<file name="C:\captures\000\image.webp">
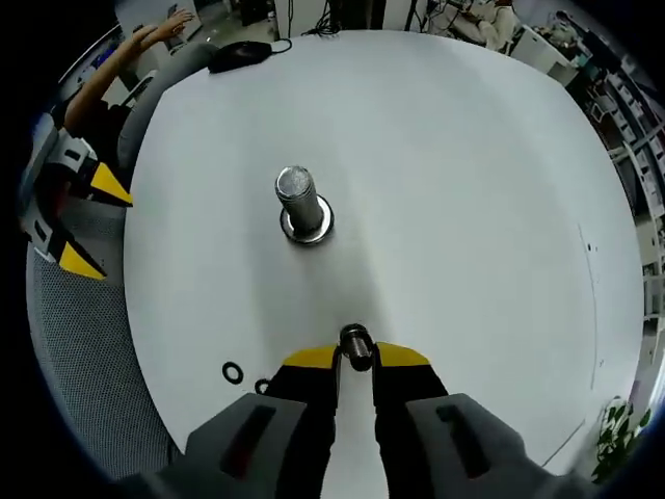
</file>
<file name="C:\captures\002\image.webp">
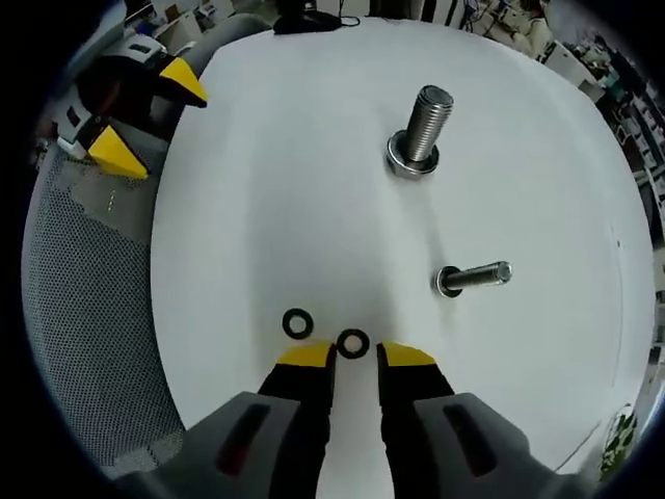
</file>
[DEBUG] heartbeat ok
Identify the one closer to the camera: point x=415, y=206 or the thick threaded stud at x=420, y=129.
the thick threaded stud at x=420, y=129

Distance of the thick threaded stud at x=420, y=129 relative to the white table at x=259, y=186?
0.115 metres

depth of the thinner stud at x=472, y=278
0.095 metres

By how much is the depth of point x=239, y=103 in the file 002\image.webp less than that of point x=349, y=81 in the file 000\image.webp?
0.032 metres

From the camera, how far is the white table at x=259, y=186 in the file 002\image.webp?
0.147 metres

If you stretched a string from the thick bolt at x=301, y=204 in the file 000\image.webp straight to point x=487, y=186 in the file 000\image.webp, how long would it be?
0.179 metres

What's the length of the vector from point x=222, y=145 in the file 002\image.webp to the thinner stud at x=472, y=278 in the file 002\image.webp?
0.213 metres

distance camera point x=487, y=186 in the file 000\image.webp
0.175 metres

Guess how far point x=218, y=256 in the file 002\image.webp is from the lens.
0.136 metres

